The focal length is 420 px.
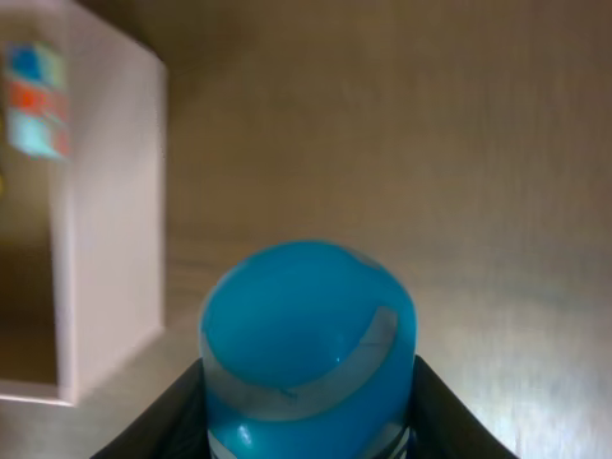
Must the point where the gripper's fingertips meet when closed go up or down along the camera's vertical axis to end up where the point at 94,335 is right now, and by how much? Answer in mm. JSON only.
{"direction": "down", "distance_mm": 21}

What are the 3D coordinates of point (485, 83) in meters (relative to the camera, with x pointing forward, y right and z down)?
(0.255, 0.110, -0.089)

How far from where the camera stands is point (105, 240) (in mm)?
216

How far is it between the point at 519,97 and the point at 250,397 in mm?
254

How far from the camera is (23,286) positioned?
0.29 meters

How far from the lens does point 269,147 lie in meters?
0.27

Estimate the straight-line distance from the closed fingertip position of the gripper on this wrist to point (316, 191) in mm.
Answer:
186

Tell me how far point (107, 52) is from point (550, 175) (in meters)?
0.26

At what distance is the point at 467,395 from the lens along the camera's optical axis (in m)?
0.28

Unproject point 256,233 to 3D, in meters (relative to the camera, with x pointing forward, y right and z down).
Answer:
(0.278, -0.033, 0.003)

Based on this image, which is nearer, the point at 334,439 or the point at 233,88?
the point at 334,439

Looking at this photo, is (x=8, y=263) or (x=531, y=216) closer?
(x=531, y=216)

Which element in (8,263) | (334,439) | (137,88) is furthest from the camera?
(8,263)

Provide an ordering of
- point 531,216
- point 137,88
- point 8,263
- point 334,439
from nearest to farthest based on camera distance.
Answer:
point 334,439 < point 137,88 < point 531,216 < point 8,263

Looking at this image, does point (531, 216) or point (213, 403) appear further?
point (531, 216)

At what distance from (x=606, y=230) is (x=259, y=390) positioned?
27.0 centimetres

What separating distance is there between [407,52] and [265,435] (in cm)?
24.6

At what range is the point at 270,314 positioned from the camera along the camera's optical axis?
0.260ft

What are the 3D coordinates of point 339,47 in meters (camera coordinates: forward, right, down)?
(0.259, 0.021, -0.114)

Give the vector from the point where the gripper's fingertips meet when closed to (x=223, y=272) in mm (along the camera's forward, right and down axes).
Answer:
(188, -54, -5)

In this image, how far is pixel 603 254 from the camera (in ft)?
0.85

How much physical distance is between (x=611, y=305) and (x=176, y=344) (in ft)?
0.94

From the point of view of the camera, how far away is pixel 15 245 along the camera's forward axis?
29.1cm

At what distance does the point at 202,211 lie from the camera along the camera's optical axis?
0.28 meters

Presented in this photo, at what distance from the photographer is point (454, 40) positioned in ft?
0.83

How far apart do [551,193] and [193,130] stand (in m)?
0.23

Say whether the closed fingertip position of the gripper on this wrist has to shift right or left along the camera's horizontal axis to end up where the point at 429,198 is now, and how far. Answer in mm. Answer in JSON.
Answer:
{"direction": "right", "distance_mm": 81}
